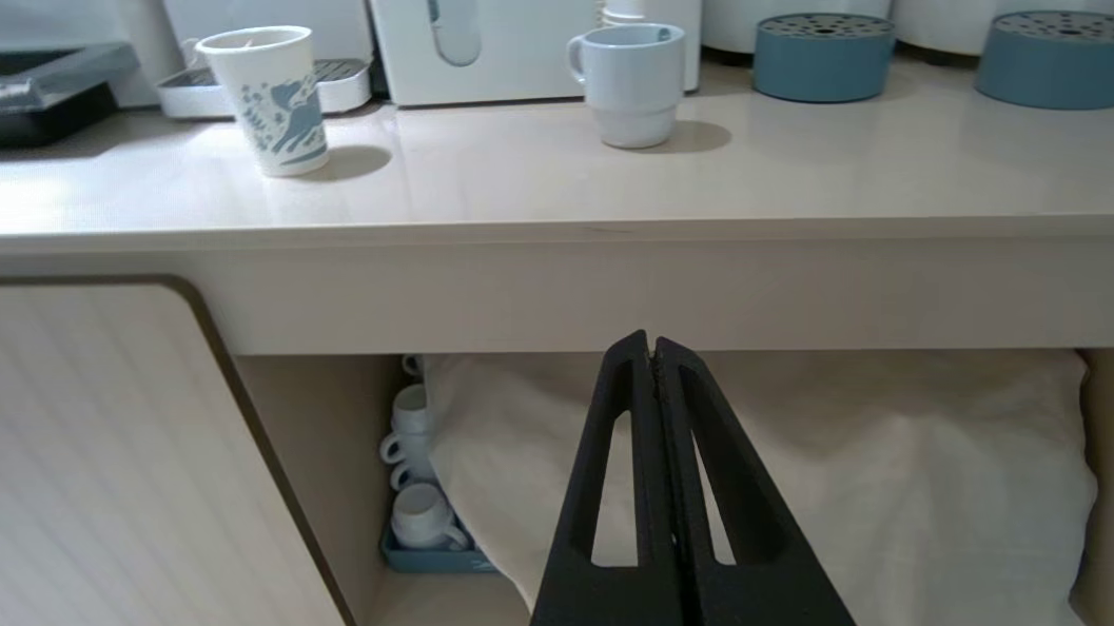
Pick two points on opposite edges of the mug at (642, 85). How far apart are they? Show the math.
Actual size ≈ 7.3 cm
Opposite edges: (581, 85), (680, 85)
Apparent size = 680 - 581 = 99 px
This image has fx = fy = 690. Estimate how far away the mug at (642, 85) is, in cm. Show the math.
Depth = focal length × actual size / apparent size = 690 × 7.3 / 99 = 50.9 cm
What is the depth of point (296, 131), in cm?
50.1
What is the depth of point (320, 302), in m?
0.490
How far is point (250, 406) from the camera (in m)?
0.555
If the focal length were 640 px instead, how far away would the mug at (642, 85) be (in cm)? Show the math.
Depth = focal length × actual size / apparent size = 640 × 7.3 / 99 = 47.2 cm
